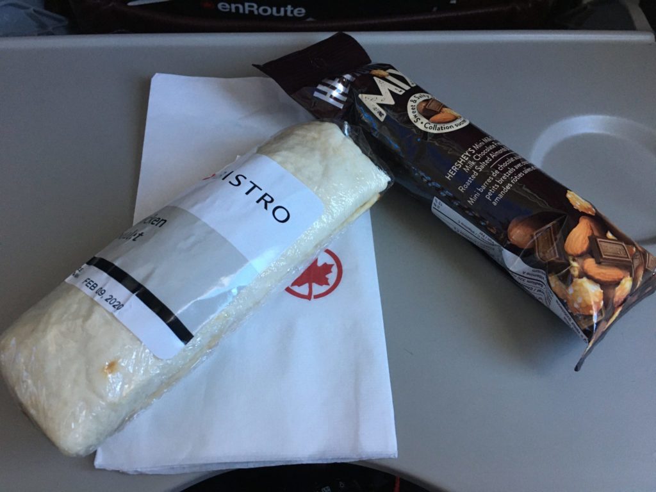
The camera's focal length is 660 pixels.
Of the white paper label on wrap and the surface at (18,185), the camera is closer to the white paper label on wrap.
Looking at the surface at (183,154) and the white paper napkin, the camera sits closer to the white paper napkin.
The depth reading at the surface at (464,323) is thirteen inches.
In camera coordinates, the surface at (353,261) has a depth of thirteen inches.
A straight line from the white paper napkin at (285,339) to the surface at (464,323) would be three inches long.
